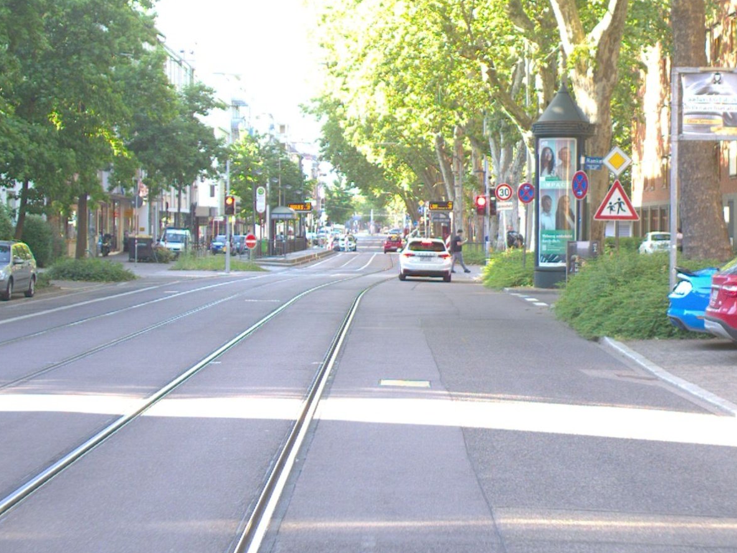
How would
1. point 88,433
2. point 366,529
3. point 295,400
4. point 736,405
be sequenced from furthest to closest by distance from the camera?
1. point 736,405
2. point 295,400
3. point 88,433
4. point 366,529

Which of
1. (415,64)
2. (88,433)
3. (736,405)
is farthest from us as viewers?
(415,64)

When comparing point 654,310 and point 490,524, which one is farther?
point 654,310

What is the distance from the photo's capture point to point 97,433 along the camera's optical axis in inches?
631

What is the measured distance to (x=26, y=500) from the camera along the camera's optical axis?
12116 millimetres

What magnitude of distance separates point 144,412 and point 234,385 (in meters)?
3.18

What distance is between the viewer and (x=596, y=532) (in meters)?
10.9

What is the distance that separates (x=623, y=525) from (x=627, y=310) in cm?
2149

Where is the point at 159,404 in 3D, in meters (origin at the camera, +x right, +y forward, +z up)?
(-1.82, 18.61, -1.11)

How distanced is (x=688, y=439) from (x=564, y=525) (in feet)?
18.4

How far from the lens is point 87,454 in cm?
1470

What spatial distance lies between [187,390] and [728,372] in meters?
7.67

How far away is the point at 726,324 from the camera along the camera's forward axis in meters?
26.3

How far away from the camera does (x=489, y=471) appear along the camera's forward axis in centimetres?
1371

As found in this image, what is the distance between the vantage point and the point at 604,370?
2545 cm

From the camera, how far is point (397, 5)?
63.8 m

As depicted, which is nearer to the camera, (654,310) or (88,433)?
(88,433)

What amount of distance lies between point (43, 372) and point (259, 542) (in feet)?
40.4

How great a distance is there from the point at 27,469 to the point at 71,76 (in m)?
48.7

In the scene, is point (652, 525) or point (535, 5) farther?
point (535, 5)

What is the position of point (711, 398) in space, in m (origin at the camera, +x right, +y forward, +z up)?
(3.54, 21.96, -1.25)

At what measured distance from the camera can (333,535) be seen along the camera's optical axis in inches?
428

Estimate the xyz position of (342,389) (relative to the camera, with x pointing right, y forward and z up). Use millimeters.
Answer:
(-248, 20350, -1069)
